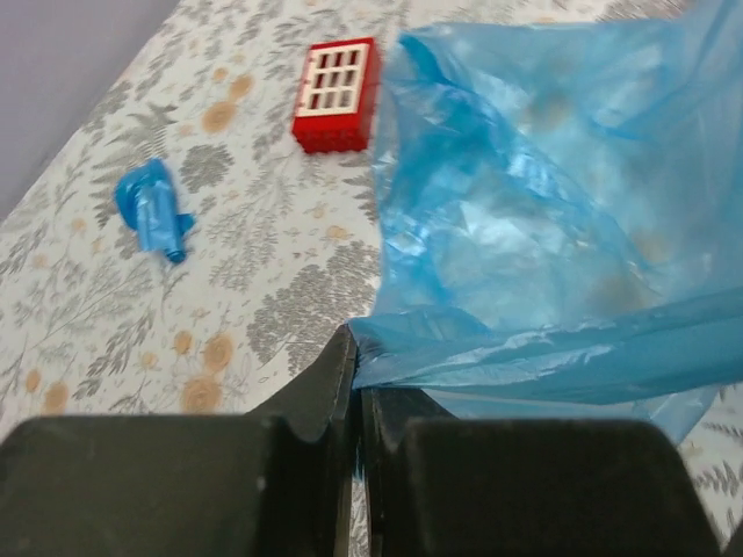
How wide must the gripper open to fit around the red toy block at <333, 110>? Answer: roughly 68 millimetres
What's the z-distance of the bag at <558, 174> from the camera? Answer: roughly 331 millimetres
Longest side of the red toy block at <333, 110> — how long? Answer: roughly 101 millimetres
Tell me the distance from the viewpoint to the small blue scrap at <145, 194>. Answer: roughly 436 millimetres
